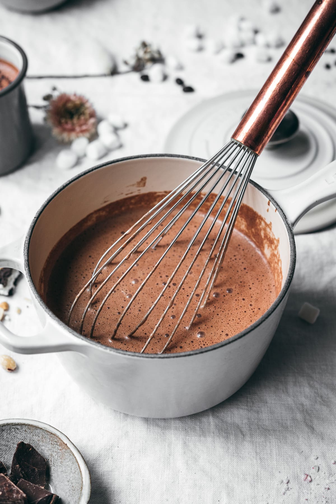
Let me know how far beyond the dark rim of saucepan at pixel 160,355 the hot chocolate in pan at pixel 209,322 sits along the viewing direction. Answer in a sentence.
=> Measured from the camera, the hot chocolate in pan at pixel 209,322 sits behind the dark rim of saucepan at pixel 160,355 by 8.6 cm.
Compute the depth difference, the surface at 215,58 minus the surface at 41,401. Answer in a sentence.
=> The surface at 215,58 is more remote from the camera than the surface at 41,401 by 24.9 cm.
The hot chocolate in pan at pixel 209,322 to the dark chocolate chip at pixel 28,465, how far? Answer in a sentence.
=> A string stretched from the hot chocolate in pan at pixel 209,322 to the dark chocolate chip at pixel 28,465 would measure 14.9 cm.
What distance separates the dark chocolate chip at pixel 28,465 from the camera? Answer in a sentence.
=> The camera's distance to the dark chocolate chip at pixel 28,465 comes out to 50.4 cm.
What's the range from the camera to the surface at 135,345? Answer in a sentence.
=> The surface at 135,345 has a depth from the camera of 52.8 cm.
